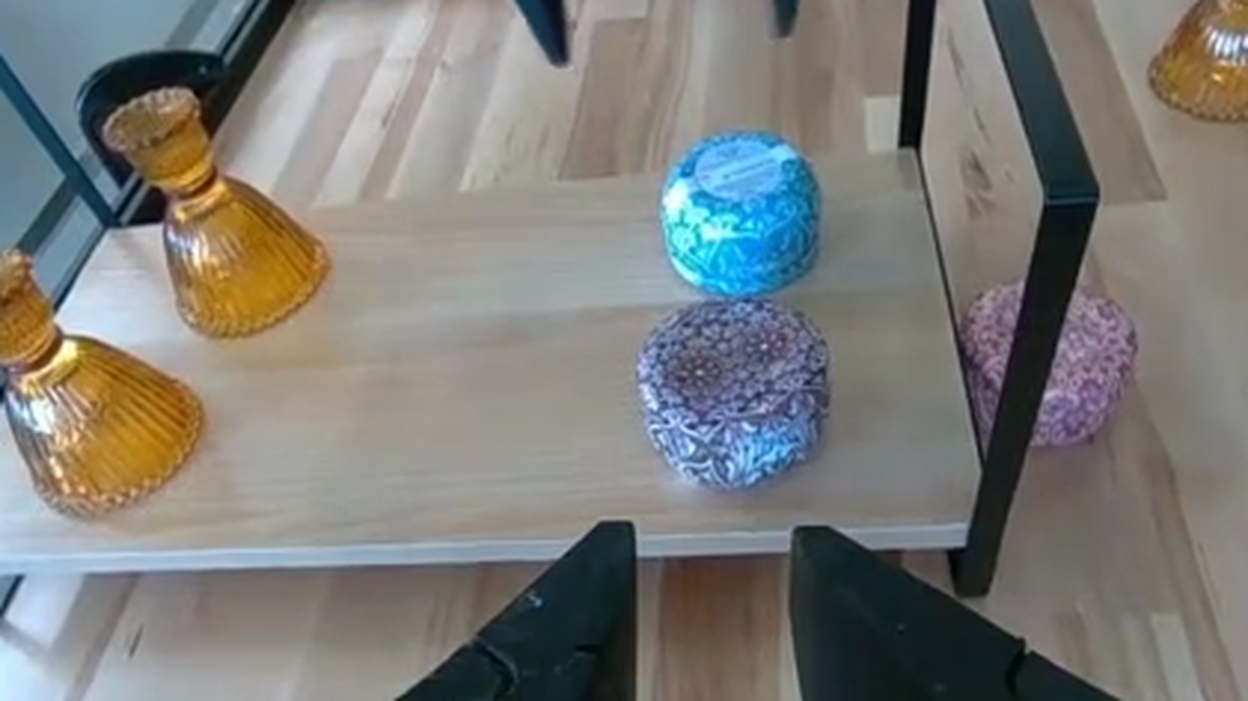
If someone blew on the wooden board at pixel (426, 438) from the side facing away from the middle of the photo, which way would it drift in the image, left or right? -> Right
If the wooden board at pixel (426, 438) were pushed a little toward the right edge of the frame, would it get farther from the centre? -> No
